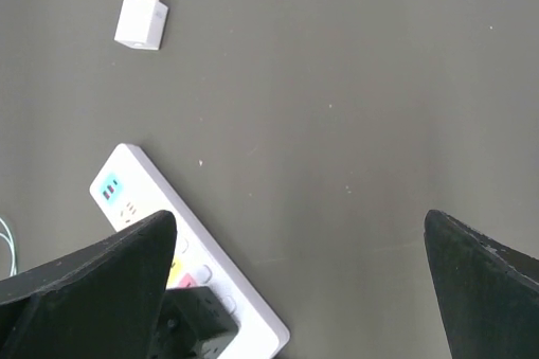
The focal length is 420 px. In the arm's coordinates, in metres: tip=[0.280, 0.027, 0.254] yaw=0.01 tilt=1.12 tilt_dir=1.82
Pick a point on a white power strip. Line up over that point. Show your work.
White power strip: at (130, 190)
Going straight down, the gripper lands at: (421, 232)
Offset right in the image ≈ -0.323 m
Offset up in the image ≈ 0.048 m
Image right, in the arm's axes = (cos(yaw), sin(yaw)) = (cos(0.01), sin(0.01)) = (1.000, 0.010)
Image up, in the arm's axes = (-sin(yaw), cos(yaw)) = (-0.010, 1.000)
Move = offset right × image right + offset up × image up = -0.323 × (1.000, 0.010) + 0.048 × (-0.010, 1.000) = (-0.323, 0.045) m
Goal = tip + move = (0.280, 0.027) + (-0.323, 0.045) = (-0.043, 0.072) m
Distance to move = √((-0.323)² + 0.045²) = 0.326 m
Lined up before moving (within 0.02 m)? 0.326 ≥ 0.02, so no
